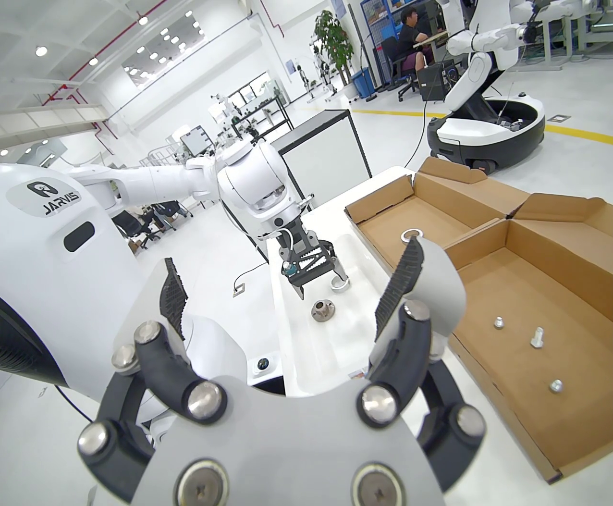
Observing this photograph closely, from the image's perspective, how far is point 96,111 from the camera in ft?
17.315

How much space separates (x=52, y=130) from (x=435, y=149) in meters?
7.469

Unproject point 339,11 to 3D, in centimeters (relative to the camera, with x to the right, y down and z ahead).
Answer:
(69.7, -502.7, 440.5)

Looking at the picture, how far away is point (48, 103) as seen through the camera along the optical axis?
4650mm

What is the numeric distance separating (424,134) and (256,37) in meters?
5.213

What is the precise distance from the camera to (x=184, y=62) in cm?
504.2

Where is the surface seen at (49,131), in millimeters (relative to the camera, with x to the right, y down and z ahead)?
(-5725, -2695, 4397)

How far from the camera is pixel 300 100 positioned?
5.744 m

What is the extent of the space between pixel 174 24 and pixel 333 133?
6.811 metres

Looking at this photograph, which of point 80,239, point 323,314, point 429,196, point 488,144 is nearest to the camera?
point 80,239

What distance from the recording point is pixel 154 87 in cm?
516.0

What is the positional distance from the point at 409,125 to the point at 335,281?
3.213m

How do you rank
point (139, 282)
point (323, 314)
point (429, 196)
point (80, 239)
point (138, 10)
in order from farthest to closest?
point (138, 10)
point (429, 196)
point (323, 314)
point (139, 282)
point (80, 239)

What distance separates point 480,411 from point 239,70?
281.47 inches

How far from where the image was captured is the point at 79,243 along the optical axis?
0.313 metres

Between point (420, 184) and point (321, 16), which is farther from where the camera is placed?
point (321, 16)

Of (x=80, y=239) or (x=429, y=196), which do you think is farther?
(x=429, y=196)

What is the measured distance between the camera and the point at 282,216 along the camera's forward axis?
0.378 metres

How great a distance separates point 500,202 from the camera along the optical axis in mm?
469

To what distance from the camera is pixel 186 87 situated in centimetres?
529.1

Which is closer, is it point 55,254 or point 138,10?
point 55,254

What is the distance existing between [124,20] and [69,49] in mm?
1304

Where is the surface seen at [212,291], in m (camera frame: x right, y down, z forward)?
(-1.033, 0.416, 2.436)
